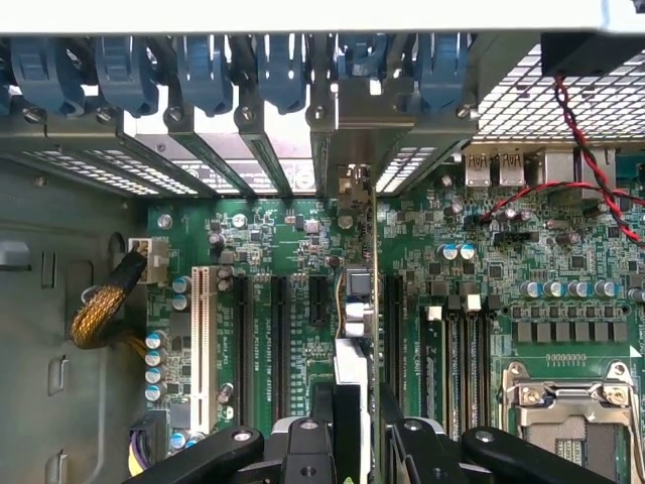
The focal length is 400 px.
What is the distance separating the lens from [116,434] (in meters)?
0.198

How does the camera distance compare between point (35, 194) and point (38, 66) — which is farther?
point (35, 194)

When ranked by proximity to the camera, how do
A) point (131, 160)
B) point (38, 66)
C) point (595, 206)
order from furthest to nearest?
point (595, 206), point (131, 160), point (38, 66)

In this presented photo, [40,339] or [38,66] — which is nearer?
[38,66]

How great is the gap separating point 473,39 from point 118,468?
23.9 cm

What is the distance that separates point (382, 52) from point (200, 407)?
0.615ft

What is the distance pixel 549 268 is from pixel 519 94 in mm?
121

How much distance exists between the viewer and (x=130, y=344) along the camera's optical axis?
211mm

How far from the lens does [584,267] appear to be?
21.9 cm

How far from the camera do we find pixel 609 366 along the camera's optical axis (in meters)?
0.215

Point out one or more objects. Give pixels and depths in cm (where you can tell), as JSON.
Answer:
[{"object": "motherboard", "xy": [484, 273], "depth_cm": 21.9}, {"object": "gpu", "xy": [355, 292]}, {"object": "CPU socket", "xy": [569, 413], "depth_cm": 20.9}]

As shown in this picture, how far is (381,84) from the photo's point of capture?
0.360 ft

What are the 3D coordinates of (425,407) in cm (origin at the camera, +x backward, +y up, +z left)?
(-21.6, -8.8, -5.7)

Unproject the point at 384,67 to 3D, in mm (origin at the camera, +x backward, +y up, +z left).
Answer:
(-107, 49, -17)

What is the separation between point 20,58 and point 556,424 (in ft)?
0.890

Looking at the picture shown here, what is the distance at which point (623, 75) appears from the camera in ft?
0.395

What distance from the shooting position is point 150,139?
0.404 feet

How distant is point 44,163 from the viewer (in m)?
0.139
